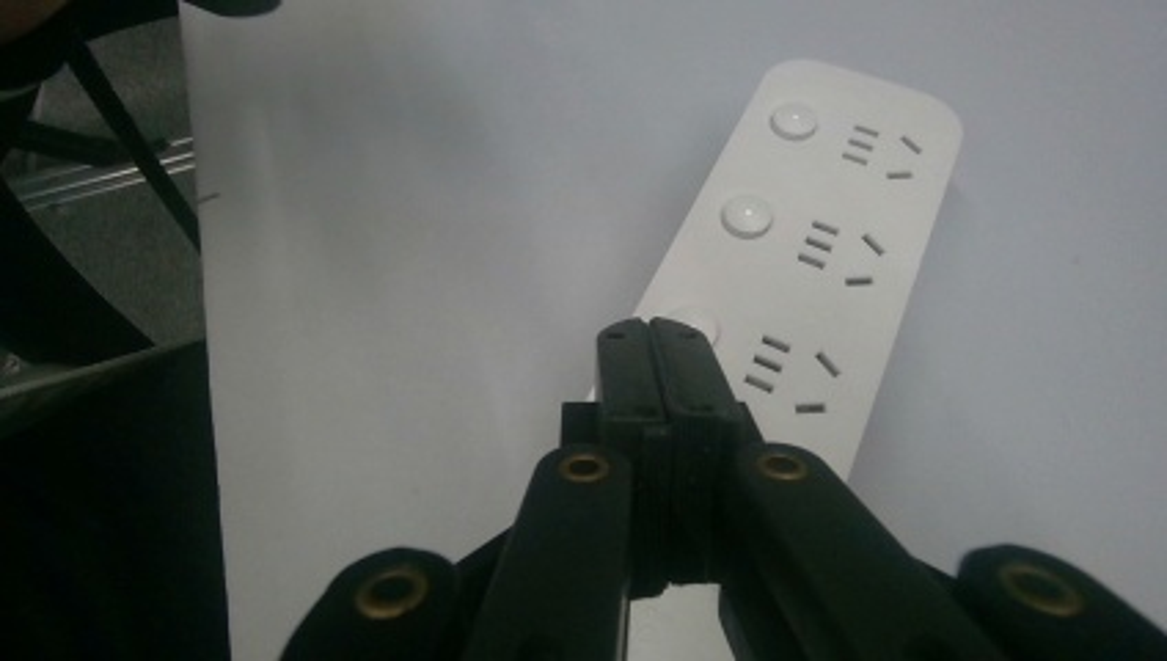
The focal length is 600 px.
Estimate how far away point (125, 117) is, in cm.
31.5
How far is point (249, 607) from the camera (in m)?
0.169
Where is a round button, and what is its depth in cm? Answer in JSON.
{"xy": [791, 119], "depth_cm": 19.7}
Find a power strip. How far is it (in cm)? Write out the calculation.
Location: (788, 268)
Opposite edges: (685, 218), (909, 293)
Apparent size = sqrt((909 - 685)^2 + (293 - 218)^2) = 236 px
True size: about 6.7 cm
Distance from the camera = focal length * true size / apparent size = 600 * 6.7 / 236 = 17.0 cm
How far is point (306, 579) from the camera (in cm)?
17.2
